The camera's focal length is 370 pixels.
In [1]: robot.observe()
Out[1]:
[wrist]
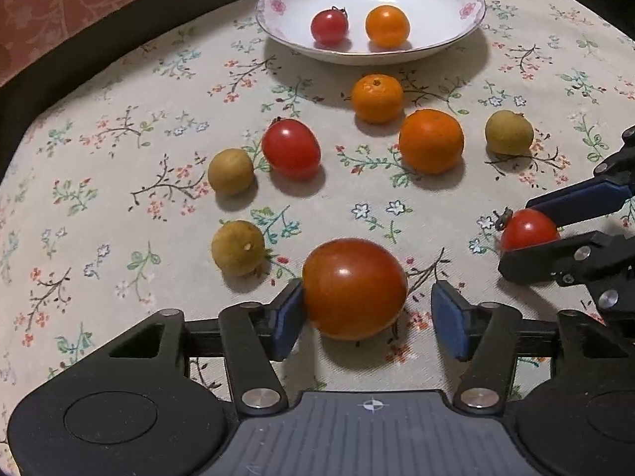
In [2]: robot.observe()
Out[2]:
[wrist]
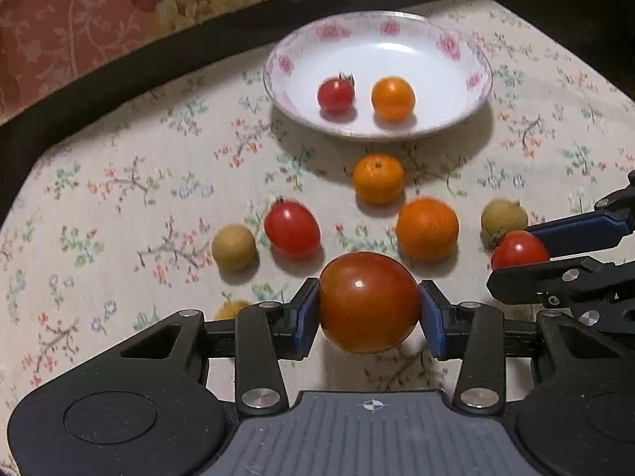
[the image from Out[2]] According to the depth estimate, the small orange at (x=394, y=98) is 260 mm from the camera.
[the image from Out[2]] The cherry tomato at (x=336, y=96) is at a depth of 266 mm.
